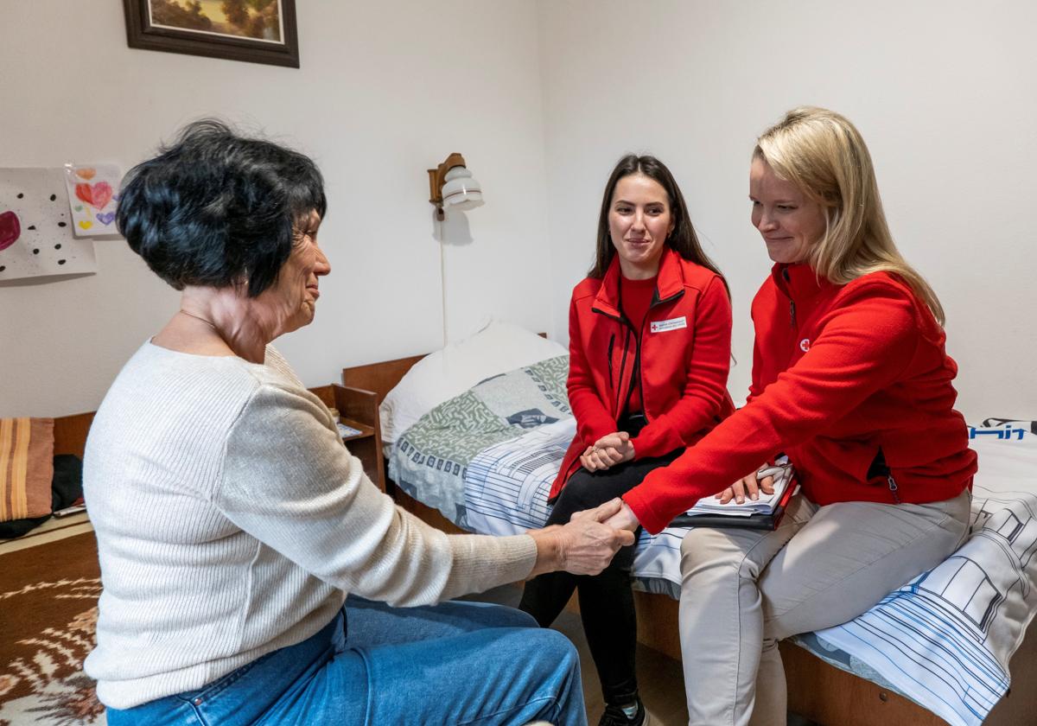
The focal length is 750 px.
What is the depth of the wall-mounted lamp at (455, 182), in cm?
311.5
